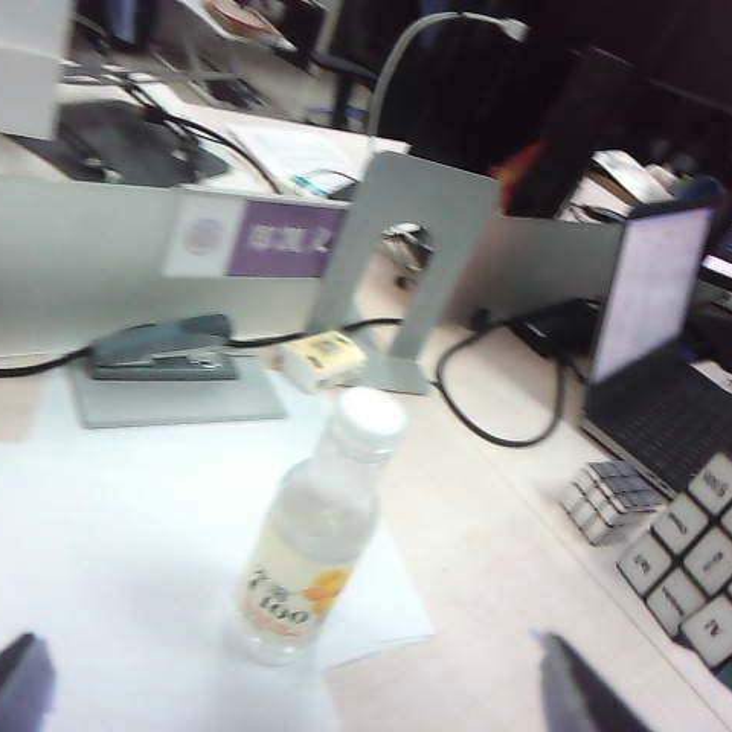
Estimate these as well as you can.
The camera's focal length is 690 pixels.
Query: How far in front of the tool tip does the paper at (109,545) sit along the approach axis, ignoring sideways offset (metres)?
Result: 0.292 m.
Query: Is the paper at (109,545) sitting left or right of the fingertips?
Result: Left.
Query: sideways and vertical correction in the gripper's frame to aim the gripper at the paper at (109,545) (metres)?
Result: 0.165 m left, 0.259 m down.
